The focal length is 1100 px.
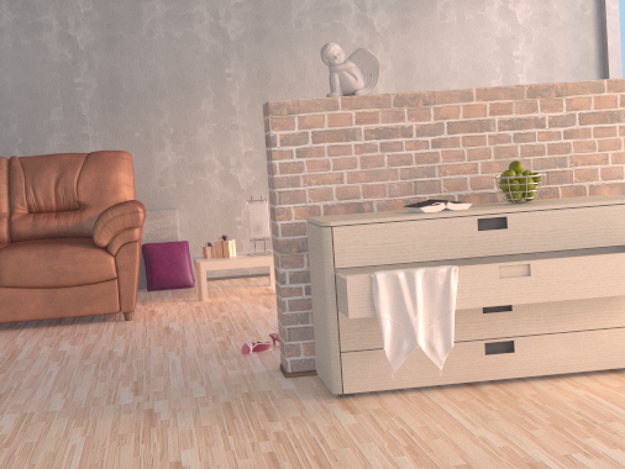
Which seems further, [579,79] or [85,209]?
[579,79]

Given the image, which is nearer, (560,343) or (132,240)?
(560,343)

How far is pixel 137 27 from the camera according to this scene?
761cm

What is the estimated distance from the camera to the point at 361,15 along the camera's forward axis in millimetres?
7829

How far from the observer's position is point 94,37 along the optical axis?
7572mm

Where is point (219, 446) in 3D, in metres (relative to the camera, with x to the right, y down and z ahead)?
(-0.28, 0.63, 3.25)

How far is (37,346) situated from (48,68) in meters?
2.82

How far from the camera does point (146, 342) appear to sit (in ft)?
17.2

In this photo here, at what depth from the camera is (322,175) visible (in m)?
4.17

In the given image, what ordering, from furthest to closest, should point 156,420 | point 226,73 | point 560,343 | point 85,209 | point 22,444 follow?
1. point 226,73
2. point 85,209
3. point 560,343
4. point 156,420
5. point 22,444

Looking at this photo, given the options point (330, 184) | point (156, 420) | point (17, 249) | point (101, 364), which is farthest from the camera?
point (17, 249)

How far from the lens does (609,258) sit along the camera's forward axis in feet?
12.0

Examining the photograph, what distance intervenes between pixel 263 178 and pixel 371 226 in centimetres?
411

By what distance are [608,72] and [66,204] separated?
13.3 feet

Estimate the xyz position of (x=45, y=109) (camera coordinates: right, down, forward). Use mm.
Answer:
(-1861, -873, 7553)

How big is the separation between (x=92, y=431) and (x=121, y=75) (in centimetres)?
448

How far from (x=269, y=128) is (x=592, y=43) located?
4.64 m

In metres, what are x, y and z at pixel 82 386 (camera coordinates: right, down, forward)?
(-0.90, 0.60, 4.27)

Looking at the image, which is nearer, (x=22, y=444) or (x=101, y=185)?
(x=22, y=444)

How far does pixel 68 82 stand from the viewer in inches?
298

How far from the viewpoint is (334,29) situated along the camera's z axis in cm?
781

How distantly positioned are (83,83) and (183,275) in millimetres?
1529

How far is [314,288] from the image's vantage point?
13.2 feet
